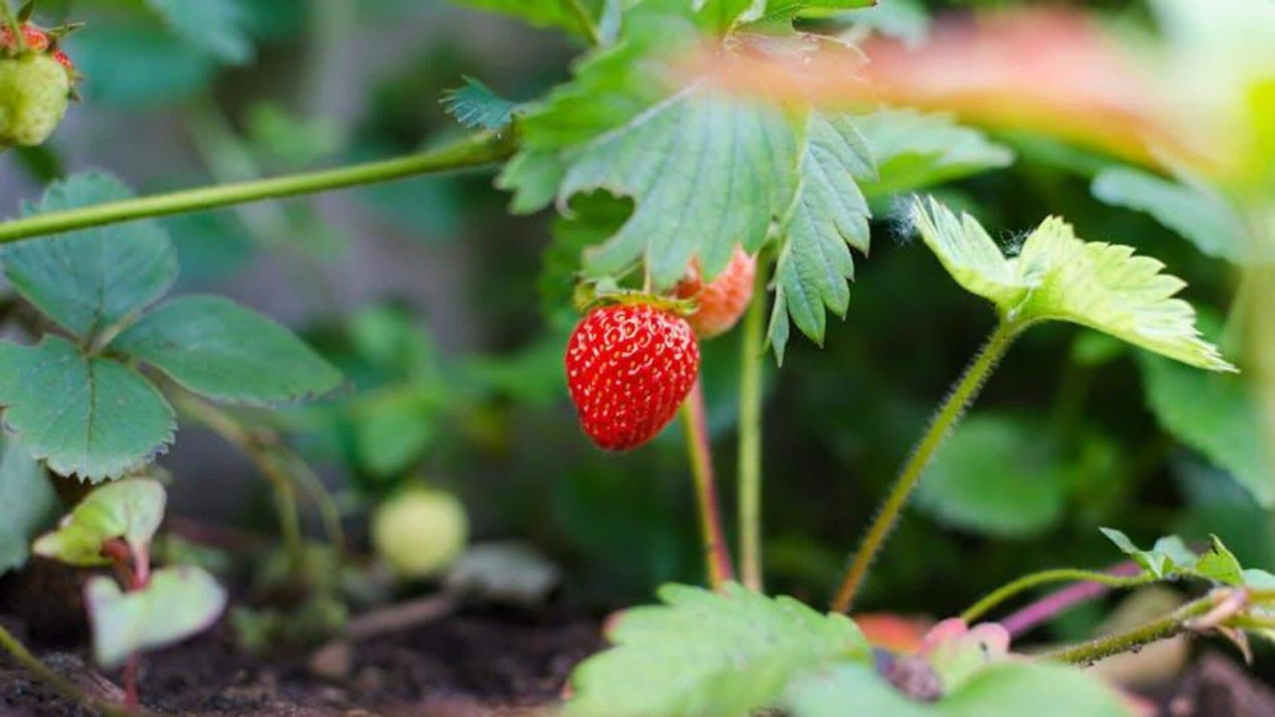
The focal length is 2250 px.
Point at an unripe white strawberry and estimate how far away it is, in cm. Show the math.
Position in the image: (420, 531)
Edges: (372, 543), (468, 518)
Apparent size = sqrt((468 - 372)^2 + (543 - 518)^2) = 99 px
Actual size: about 2.1 cm
Depth = focal length * actual size / apparent size = 2250 * 2.1 / 99 = 47.7 cm
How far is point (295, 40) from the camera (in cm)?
59.5
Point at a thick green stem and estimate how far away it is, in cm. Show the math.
Position in the image: (752, 435)
Edges: (748, 586), (760, 259)
Apparent size = sqrt((760 - 748)^2 + (586 - 259)^2) = 327 px
Actual size: about 5.8 cm
Depth = focal length * actual size / apparent size = 2250 * 5.8 / 327 = 39.9 cm
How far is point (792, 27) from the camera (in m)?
0.323
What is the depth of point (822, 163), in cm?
31.8
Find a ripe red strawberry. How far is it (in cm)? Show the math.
Position in the image: (630, 371)
Edges: (599, 446), (655, 307)
Apparent size = sqrt((655 - 599)^2 + (446 - 307)^2) = 150 px
Actual size: about 2.2 cm
Depth = focal length * actual size / apparent size = 2250 * 2.2 / 150 = 33.0 cm
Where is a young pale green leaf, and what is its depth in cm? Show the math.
Position in the image: (1070, 284)
Edges: (914, 220), (1233, 367)
Apparent size = sqrt((1233 - 914)^2 + (367 - 220)^2) = 351 px
Actual size: about 4.9 cm
Depth = focal length * actual size / apparent size = 2250 * 4.9 / 351 = 31.4 cm
